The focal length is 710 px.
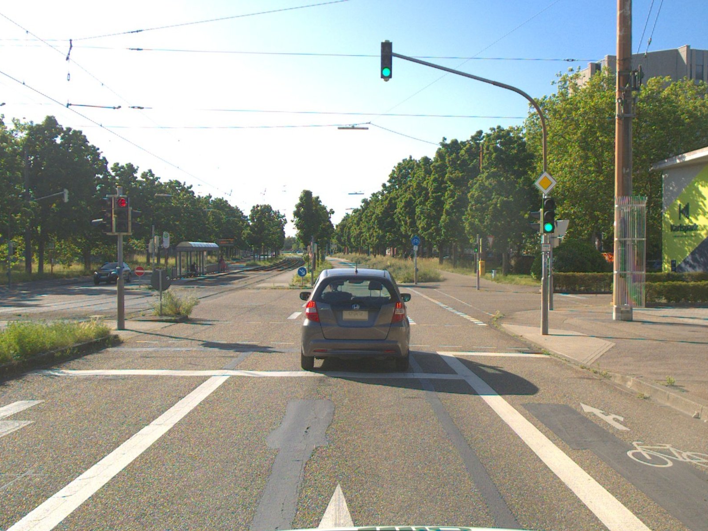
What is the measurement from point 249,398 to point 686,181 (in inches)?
1850

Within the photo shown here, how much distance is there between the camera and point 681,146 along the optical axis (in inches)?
1930

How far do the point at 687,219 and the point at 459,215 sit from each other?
812 inches

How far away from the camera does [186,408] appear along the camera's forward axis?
7889mm

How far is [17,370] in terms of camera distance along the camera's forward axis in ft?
33.9

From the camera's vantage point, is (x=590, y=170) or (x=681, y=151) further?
(x=590, y=170)

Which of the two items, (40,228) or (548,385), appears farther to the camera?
(40,228)

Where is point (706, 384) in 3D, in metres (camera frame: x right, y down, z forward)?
(4.53, 1.46, 9.05)

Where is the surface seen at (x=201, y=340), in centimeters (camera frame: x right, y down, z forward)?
(-320, 150, 1512)

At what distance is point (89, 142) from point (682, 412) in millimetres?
69536

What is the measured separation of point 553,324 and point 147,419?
14.4 m

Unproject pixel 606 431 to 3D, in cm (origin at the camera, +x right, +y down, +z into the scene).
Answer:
(246, 155, 692)

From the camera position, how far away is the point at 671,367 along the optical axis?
35.6 feet

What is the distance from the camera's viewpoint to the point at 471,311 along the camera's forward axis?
25441mm

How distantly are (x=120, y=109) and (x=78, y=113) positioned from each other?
1226 mm

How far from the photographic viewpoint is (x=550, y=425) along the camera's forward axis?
23.9 feet

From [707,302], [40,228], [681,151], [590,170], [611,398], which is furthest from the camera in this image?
[40,228]

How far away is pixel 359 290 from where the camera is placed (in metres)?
10.4

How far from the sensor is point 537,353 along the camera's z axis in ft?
44.6

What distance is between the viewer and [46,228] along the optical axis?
63.9 metres

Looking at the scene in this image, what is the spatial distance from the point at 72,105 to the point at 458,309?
14.8 meters

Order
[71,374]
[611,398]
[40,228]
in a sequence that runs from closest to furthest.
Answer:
[611,398], [71,374], [40,228]

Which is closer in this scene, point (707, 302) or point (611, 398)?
point (611, 398)
